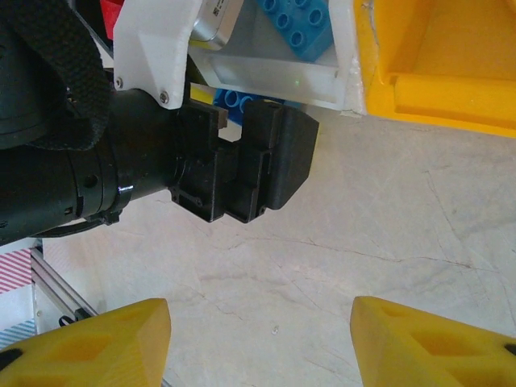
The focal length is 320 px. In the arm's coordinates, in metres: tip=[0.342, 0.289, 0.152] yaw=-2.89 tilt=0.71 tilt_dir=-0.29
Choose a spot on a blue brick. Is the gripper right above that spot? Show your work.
Blue brick: pixel (301, 20)
Going straight down, the gripper lands at: (385, 227)
Error right in the image ≈ -0.045 m
Error up in the image ≈ 0.128 m
Image right, in the arm's axes = (cos(yaw), sin(yaw)) = (cos(-2.89), sin(-2.89)) = (-0.969, -0.249)
Image up, in the arm's axes = (-sin(yaw), cos(yaw)) = (0.249, -0.969)
Move = error right × image right + error up × image up = -0.045 × (-0.969, -0.249) + 0.128 × (0.249, -0.969) = (0.075, -0.113) m
Goal = tip + move = (0.342, 0.289) + (0.075, -0.113) = (0.417, 0.176) m
Length of the move = √(0.075² + (-0.113)²) = 0.136 m
Lined up (within 0.02 m)? 0.136 ≥ 0.02, so no
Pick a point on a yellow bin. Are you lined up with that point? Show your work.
Yellow bin: pixel (438, 58)
Going straight down, the gripper lands at: (385, 227)
Error right in the image ≈ 0.026 m
Error up in the image ≈ 0.098 m
Image right, in the arm's axes = (cos(yaw), sin(yaw)) = (cos(-2.89), sin(-2.89)) = (-0.969, -0.249)
Image up, in the arm's axes = (-sin(yaw), cos(yaw)) = (0.249, -0.969)
Move = error right × image right + error up × image up = 0.026 × (-0.969, -0.249) + 0.098 × (0.249, -0.969) = (-0.001, -0.101) m
Goal = tip + move = (0.342, 0.289) + (-0.001, -0.101) = (0.341, 0.188) m
Length of the move = √((-0.001)² + (-0.101)²) = 0.101 m
Lined up (within 0.02 m)? 0.101 ≥ 0.02, so no
